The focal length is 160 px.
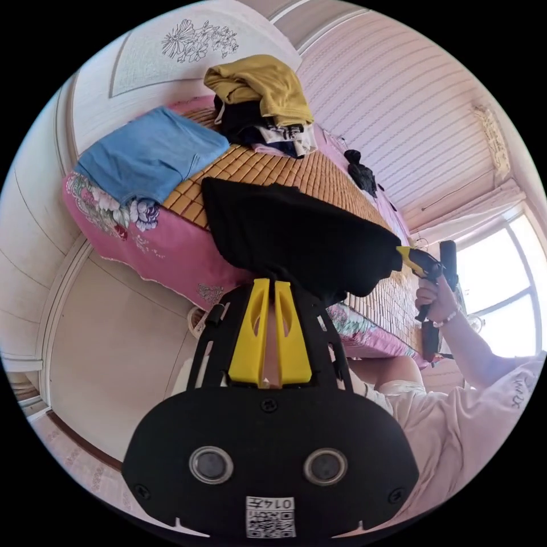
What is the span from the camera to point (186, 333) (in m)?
0.59

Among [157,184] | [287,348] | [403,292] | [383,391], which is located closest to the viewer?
[287,348]

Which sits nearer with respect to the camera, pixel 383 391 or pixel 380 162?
pixel 383 391

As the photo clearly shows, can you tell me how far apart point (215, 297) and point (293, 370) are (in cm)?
32.7

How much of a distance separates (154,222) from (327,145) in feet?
4.07

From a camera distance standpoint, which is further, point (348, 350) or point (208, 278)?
point (348, 350)

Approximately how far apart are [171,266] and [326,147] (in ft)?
3.75

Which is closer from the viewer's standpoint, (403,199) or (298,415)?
(298,415)

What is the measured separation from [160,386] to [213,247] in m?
0.64

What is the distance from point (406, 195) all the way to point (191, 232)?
96.88 inches

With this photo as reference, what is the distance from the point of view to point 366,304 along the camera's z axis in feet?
1.37

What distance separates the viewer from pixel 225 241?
0.23 meters

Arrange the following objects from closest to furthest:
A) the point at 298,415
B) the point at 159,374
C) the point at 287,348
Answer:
the point at 298,415, the point at 287,348, the point at 159,374

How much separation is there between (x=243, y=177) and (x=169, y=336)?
2.064 feet

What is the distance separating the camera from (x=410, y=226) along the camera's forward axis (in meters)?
1.81

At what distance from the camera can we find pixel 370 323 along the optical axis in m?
0.41

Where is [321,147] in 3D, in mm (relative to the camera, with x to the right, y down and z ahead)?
(284, -818, 767)

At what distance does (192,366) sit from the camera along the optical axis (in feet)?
0.20

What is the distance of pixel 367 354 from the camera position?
0.54 metres

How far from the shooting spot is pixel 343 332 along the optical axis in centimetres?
38.2

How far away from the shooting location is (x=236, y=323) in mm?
82

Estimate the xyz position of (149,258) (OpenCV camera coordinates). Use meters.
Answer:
(-0.274, -0.046, 0.281)

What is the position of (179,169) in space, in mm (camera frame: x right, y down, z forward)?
(-161, -186, 203)
